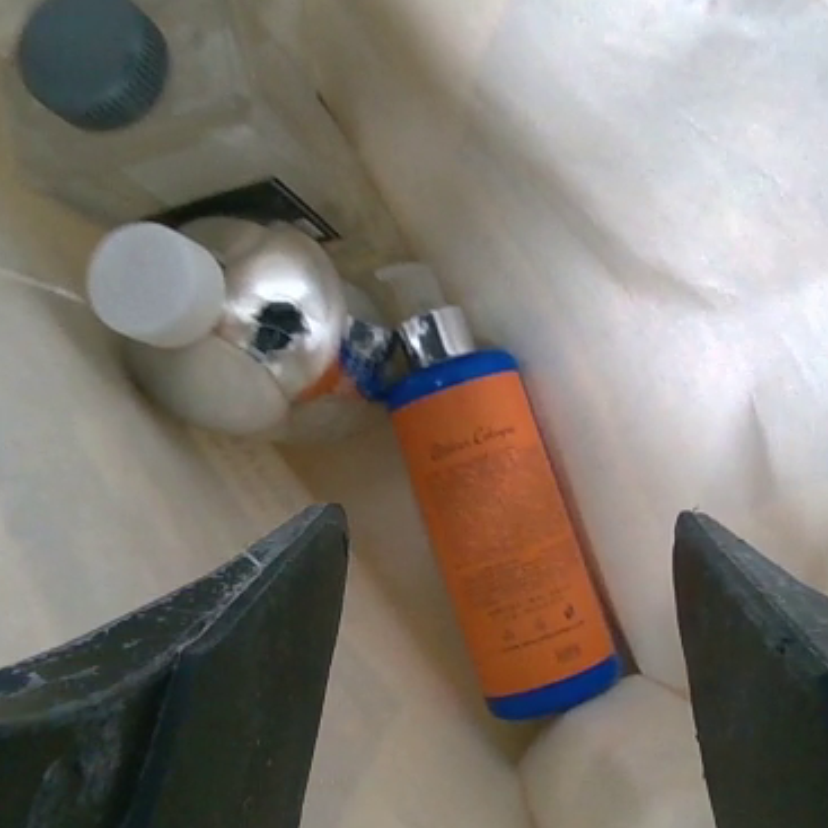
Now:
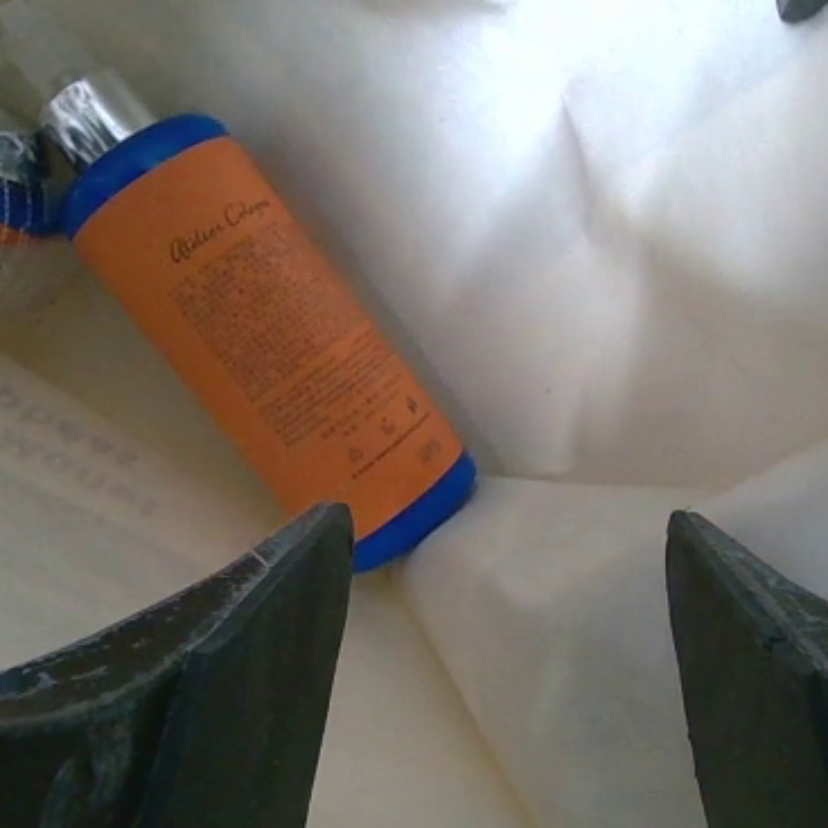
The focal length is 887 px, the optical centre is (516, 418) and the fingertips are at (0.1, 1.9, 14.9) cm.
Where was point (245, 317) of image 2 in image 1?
[463, 510]
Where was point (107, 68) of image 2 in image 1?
[452, 306]
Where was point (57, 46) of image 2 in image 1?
[425, 284]
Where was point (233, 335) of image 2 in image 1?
[453, 519]
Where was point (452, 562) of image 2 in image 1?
[568, 742]
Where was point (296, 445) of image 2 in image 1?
[471, 613]
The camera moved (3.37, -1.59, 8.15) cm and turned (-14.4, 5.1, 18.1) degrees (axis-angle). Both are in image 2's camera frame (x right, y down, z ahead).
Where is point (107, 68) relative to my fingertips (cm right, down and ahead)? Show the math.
Match in image 1: (452, 306)
Lens distortion: small
With the camera's turn undone = (452, 306) rotated by (14.4, -5.1, -18.1) degrees = (295, 109)
Disparity in x = 295 - 107 = 188 px
Pixels from centre = 295 - 516 = -221 px
Depth = (focal length * move right - pixels from centre * move ahead) / disparity = (887 * 3.37 - (-221) * 8.15) / 188 = (2989.19 - (-1801.15)) / 188 = 4790.34 / 188 = 25.5 cm
Right of the camera ≈ -11.9 cm
Down from the camera ≈ -10.2 cm
Offset = (right, down, depth) - fingertips = (-11.9, -10.2, 25.5) - (0.1, 1.9, 14.9) = (-12.0, -12.1, 10.6) cm
Is that point where the fingertips would close? no
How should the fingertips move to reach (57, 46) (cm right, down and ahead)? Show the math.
Match in image 1: (425, 284)
Lens distortion: small
With the camera's turn undone = (425, 284) rotated by (14.4, -5.1, -18.1) degrees = (258, 94)
Disparity in x = 258 - 57 = 201 px
Pixels from centre = 258 - 516 = -258 px
Depth = (focal length * move right - pixels from centre * move ahead) / disparity = (887 * 3.37 - (-258) * 8.15) / 201 = (2989.19 - (-2102.7)) / 201 = 5091.89 / 201 = 25.3 cm
Right of the camera ≈ -13.3 cm
Down from the camera ≈ -10.8 cm
Offset = (right, down, depth) - fingertips = (-13.3, -10.8, 25.3) - (0.1, 1.9, 14.9) = (-13.4, -12.7, 10.4) cm
Is that point where the fingertips would close? no
